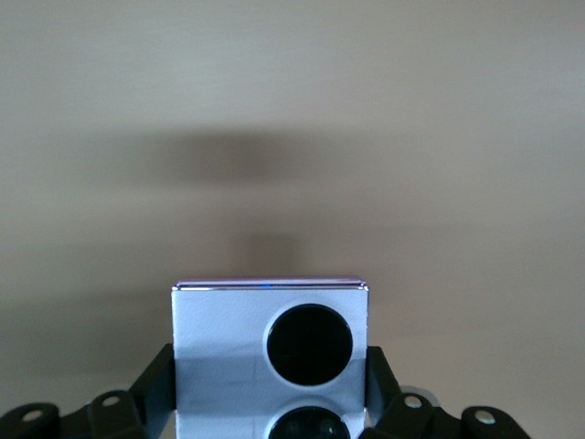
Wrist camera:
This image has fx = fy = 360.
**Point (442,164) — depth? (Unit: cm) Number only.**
23.9

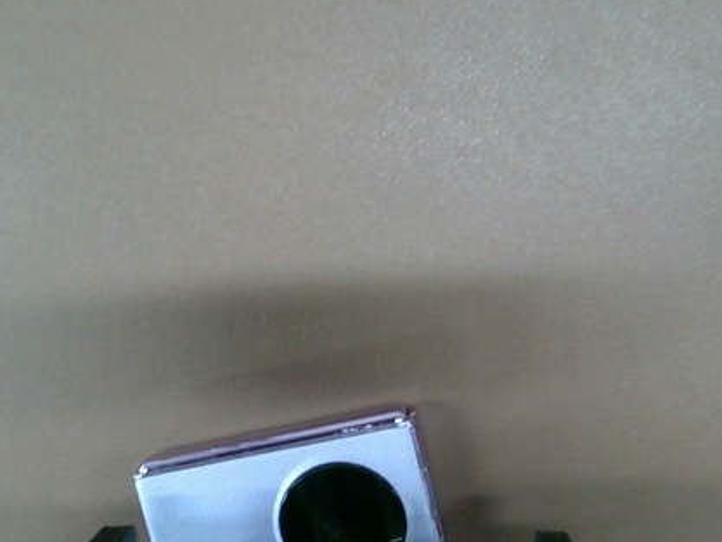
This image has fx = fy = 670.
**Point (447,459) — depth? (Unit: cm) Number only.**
17.9

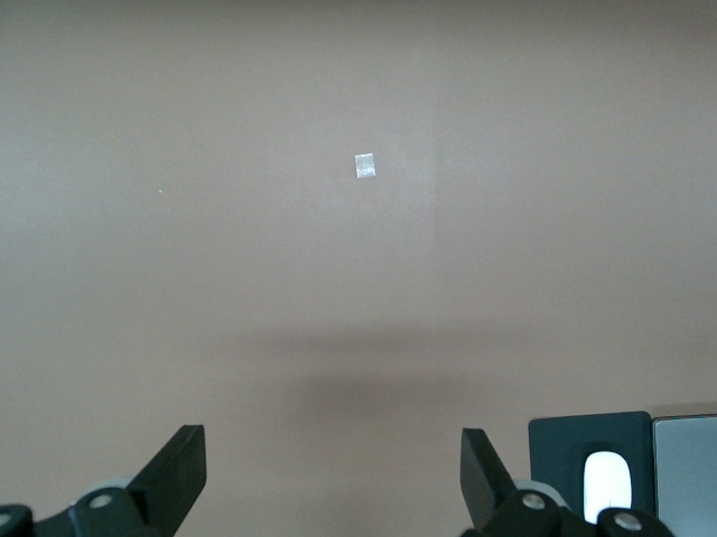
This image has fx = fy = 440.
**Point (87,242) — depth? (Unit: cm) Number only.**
60.1

